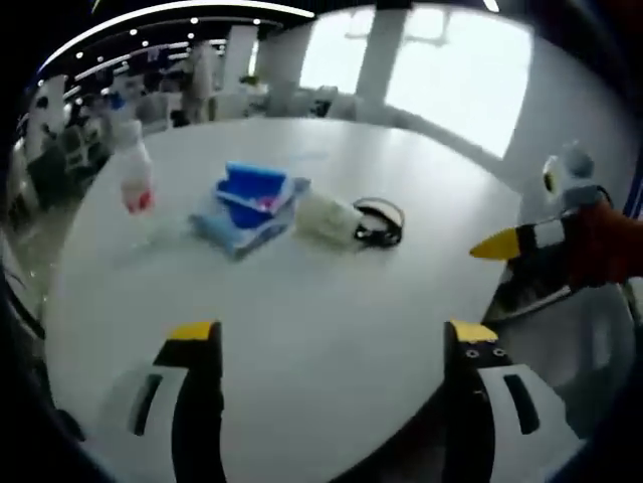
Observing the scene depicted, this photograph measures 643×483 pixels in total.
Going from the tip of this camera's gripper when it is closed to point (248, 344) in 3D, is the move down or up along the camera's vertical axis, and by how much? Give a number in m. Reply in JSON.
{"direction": "down", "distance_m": 0.054}

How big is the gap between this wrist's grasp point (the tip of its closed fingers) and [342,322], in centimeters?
10.7

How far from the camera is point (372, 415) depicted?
0.145 m

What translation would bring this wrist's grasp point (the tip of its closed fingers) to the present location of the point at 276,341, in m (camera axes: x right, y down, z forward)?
(-0.050, 0.053, 0.065)

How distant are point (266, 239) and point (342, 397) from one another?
0.734 feet

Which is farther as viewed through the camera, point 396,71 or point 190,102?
point 396,71

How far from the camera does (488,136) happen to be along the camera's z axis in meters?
1.647

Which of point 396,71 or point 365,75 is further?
point 365,75

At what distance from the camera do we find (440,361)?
0.644 ft

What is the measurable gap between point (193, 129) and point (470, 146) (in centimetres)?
251.0

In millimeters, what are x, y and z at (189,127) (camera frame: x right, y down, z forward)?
(-640, -498, 717)

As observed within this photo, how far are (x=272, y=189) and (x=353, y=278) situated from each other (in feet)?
0.606

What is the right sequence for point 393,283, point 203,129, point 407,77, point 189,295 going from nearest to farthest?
point 189,295 < point 393,283 < point 203,129 < point 407,77

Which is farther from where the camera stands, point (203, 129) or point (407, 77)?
point (407, 77)

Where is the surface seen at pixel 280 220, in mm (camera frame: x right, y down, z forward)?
(-76, -25, 322)

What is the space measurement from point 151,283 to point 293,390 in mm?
209

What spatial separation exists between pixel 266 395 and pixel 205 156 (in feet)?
1.874

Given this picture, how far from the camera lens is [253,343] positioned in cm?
18.1

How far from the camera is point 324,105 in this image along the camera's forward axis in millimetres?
2211

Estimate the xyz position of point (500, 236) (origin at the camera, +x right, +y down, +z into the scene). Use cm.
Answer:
(14.9, 0.0, 14.3)

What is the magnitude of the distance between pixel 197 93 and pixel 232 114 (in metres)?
0.803

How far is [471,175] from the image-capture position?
100.9 cm

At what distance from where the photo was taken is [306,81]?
355.2cm

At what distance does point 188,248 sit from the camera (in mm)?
248

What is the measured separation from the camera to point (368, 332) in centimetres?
21.7

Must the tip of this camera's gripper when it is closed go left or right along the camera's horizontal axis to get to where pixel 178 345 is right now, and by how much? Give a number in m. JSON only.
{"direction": "left", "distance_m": 0.068}

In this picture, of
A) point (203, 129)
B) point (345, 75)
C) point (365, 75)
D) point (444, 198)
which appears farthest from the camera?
point (345, 75)
